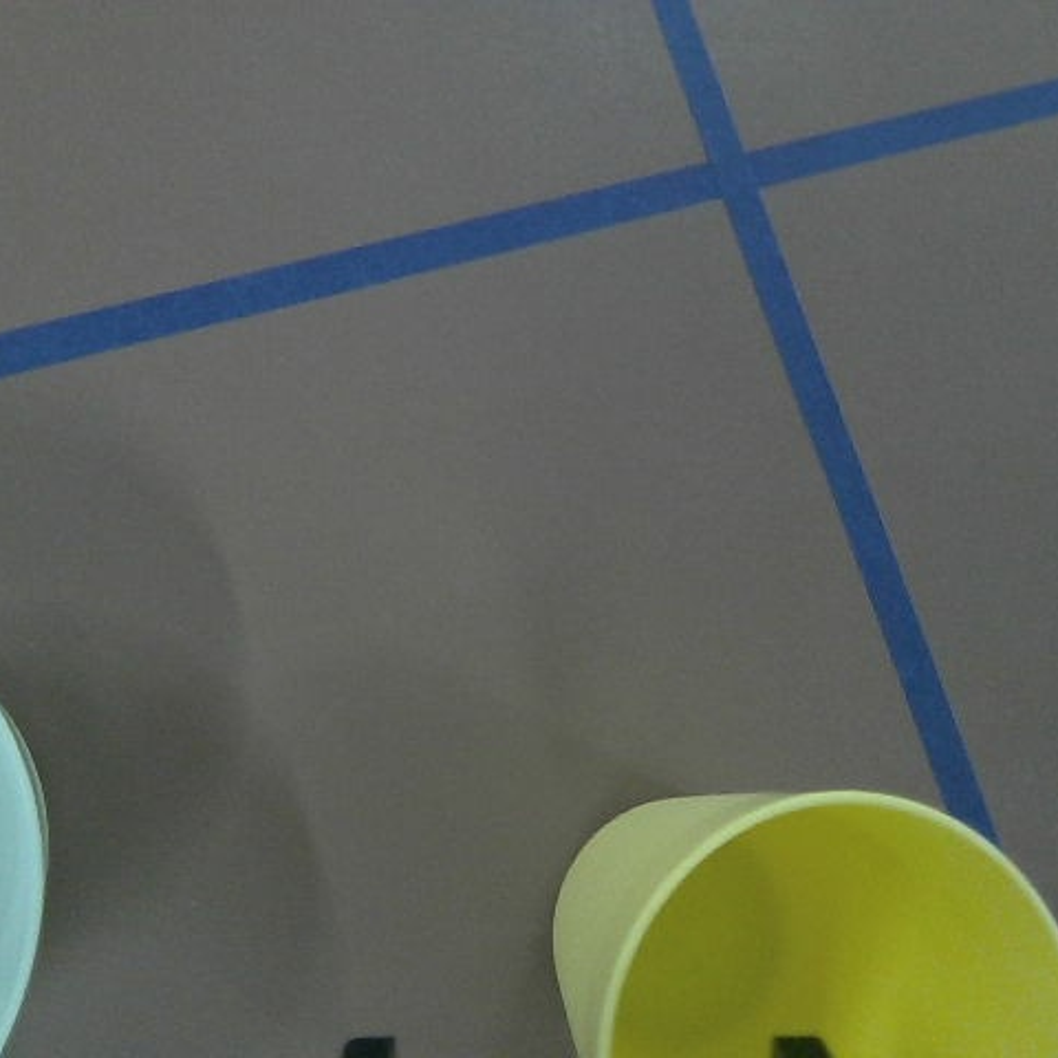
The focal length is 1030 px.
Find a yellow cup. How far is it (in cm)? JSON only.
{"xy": [732, 924], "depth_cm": 22.3}
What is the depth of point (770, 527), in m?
0.243
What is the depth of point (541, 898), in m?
0.222
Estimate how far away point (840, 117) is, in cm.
26.3
